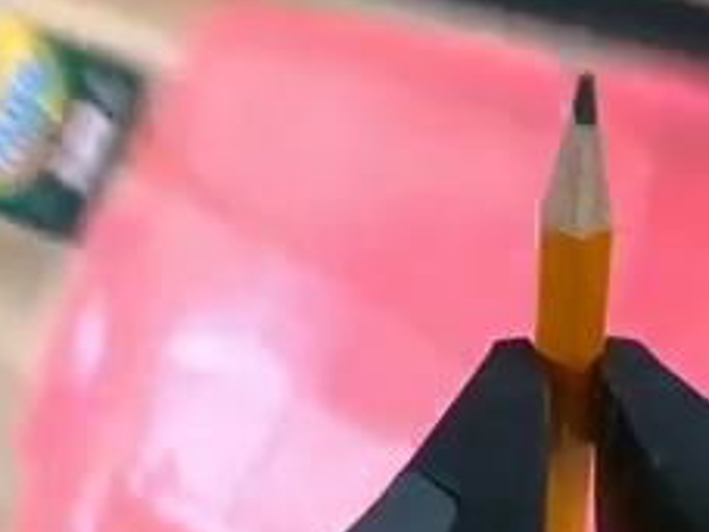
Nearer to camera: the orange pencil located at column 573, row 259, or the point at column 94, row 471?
The closer one is the orange pencil located at column 573, row 259.
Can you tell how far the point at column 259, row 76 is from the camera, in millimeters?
Close to 357 millimeters.
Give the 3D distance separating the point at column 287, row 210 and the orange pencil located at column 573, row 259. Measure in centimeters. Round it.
Estimated: 25 centimeters.
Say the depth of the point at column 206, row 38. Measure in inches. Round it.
Approximately 15 inches.
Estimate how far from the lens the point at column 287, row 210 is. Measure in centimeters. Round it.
It's roughly 33 centimeters from the lens.
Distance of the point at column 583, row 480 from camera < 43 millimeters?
No.
